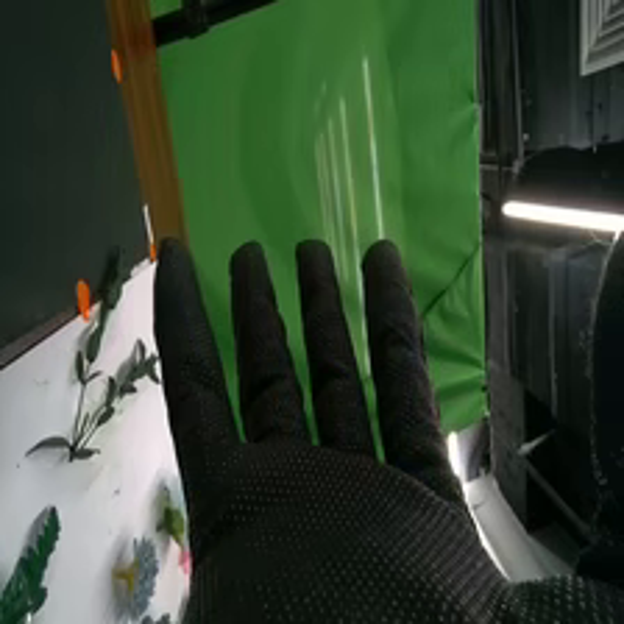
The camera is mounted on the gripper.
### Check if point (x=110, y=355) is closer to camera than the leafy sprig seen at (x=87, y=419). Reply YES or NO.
NO

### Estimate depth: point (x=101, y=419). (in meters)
0.253 m

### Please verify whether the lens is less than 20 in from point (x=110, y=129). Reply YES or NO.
YES

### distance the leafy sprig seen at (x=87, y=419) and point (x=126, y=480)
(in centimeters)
5.3 cm

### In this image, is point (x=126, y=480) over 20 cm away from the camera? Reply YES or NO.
YES

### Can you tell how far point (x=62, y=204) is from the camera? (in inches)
9.5 in

